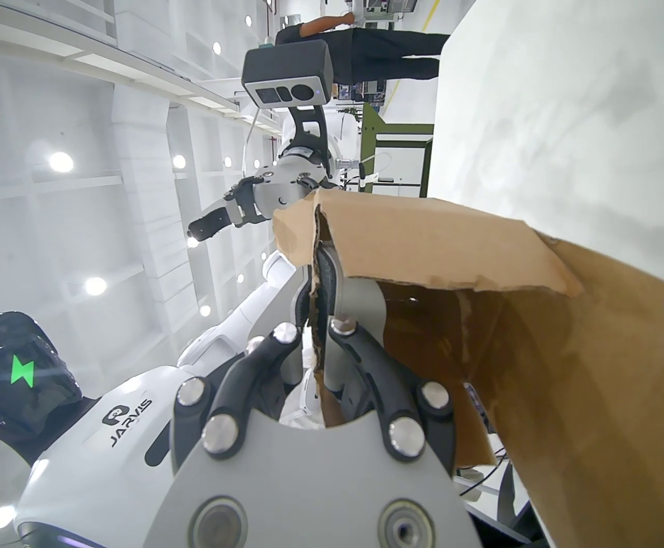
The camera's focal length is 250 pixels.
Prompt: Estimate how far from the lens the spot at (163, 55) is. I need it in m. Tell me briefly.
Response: From the lens, the spot at (163, 55) is about 3.470 metres away.

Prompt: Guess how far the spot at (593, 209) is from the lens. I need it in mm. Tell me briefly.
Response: The estimated depth of the spot at (593, 209) from the camera is 180 millimetres.

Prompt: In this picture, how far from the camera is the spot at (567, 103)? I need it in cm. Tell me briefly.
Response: Along the camera's viewing axis, the spot at (567, 103) is 19.6 centimetres out.

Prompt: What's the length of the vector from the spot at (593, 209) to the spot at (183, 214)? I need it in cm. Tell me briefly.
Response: Taking depth into account, the spot at (593, 209) and the spot at (183, 214) are 542.0 centimetres apart.

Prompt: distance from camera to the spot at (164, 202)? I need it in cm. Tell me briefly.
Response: The spot at (164, 202) is at a depth of 403.8 centimetres.

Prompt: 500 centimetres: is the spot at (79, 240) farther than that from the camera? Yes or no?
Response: no

